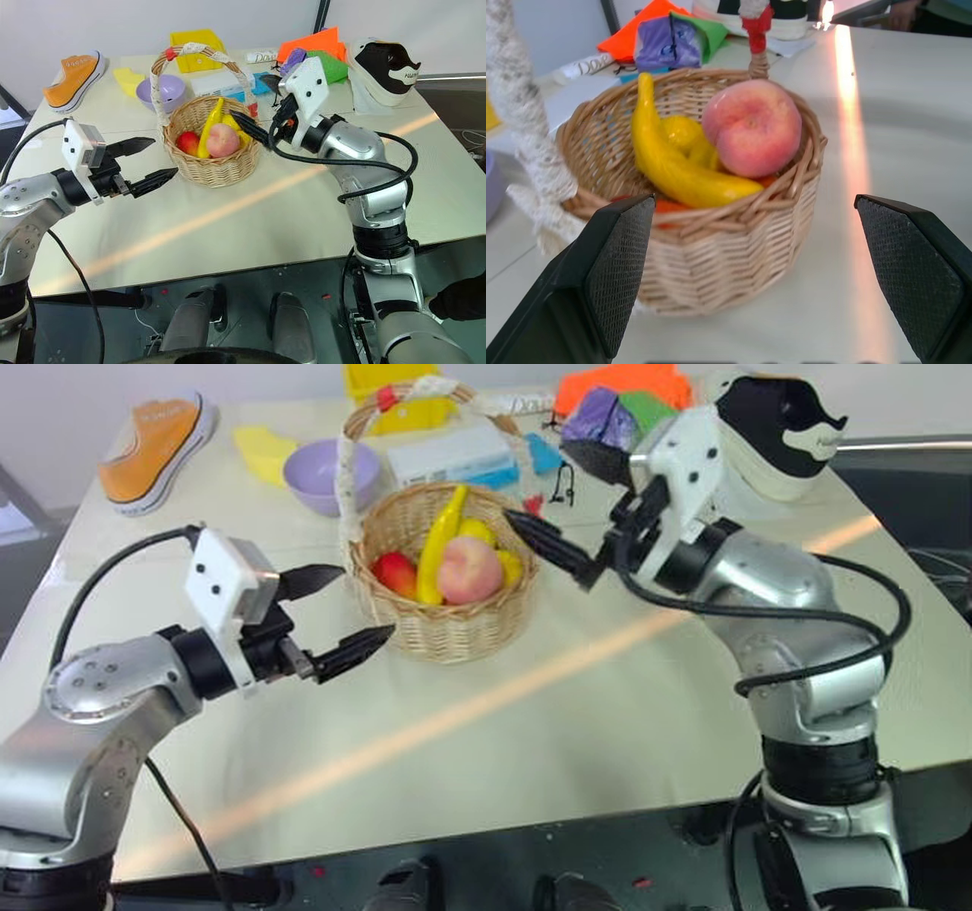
Query: What's the camera depth reading for the lemon seen at (685, 131)?
Result: 28.7 cm
Query: How far back from the lens is the spot at pixel (596, 134)?
Result: 26.5 cm
Query: which one is more distant the spot at pixel (657, 181) or the spot at pixel (728, 219)
Result: the spot at pixel (657, 181)
